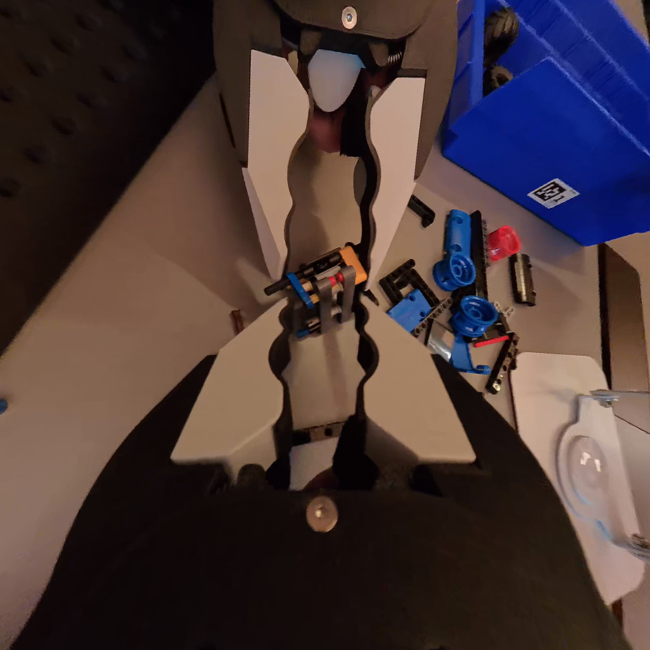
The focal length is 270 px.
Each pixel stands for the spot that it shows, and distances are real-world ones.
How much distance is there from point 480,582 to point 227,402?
64 millimetres

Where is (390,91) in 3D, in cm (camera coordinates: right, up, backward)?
(2.9, 10.3, -12.0)

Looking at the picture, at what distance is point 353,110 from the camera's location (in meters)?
0.14

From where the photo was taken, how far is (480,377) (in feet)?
0.82

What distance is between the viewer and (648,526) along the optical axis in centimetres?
30.4

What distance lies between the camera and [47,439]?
12.8cm

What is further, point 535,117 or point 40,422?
point 535,117

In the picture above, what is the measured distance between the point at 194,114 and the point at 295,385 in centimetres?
20.0

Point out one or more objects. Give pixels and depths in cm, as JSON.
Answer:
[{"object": "blue bin", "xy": [548, 133], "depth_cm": 24.4}]

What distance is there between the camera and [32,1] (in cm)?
14.4

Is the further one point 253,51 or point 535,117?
point 535,117

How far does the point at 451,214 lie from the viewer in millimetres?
270

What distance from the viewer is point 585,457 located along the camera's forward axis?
0.27 meters

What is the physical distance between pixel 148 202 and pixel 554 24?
48.5 cm

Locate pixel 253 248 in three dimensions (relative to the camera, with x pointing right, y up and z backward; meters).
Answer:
(-0.050, 0.053, -0.188)

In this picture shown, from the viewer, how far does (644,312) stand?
1.355 feet

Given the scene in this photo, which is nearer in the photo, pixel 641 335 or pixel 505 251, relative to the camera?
pixel 505 251

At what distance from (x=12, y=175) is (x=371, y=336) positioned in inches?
7.09
